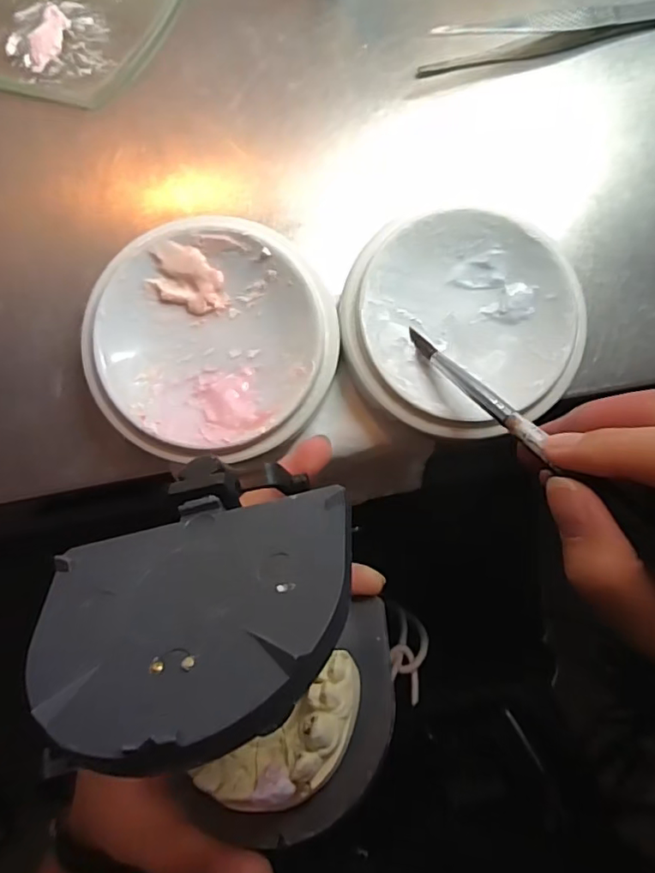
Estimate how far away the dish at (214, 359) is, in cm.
21.0
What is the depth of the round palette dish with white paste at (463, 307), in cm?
21.4
